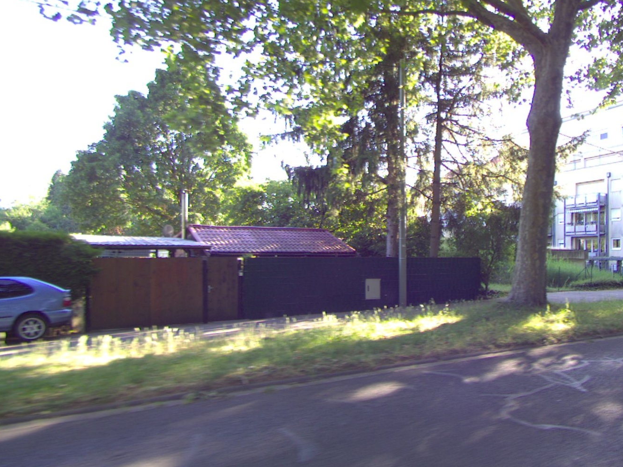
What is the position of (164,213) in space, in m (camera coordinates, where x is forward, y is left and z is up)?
(32.50, 9.87, 1.23)

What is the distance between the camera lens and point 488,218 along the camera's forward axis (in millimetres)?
17437

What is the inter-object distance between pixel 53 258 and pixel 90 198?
24.7 metres

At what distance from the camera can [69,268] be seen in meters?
12.2

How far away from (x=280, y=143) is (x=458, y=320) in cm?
1287

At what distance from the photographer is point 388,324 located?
8381mm

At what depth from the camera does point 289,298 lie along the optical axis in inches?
579

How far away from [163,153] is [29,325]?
2630 cm

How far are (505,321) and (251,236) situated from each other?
11.6 meters

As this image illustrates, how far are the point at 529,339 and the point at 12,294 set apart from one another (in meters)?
10.2

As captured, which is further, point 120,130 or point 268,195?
point 120,130

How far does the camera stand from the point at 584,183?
1806 inches

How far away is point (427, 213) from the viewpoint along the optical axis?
21000 millimetres

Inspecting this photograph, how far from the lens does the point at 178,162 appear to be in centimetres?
3247

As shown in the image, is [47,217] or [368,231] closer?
[368,231]

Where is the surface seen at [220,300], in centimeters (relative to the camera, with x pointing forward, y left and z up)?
(1388, 265, -189)

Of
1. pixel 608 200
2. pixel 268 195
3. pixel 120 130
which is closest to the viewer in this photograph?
pixel 268 195

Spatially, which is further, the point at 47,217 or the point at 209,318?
the point at 47,217

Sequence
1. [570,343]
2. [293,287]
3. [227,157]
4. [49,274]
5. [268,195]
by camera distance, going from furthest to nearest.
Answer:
[227,157] > [268,195] > [293,287] > [49,274] > [570,343]

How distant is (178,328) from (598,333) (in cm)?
872

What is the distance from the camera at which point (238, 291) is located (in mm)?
14073

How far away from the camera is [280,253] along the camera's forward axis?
1712cm

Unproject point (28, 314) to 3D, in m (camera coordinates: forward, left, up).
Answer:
(10.35, 5.92, -1.65)
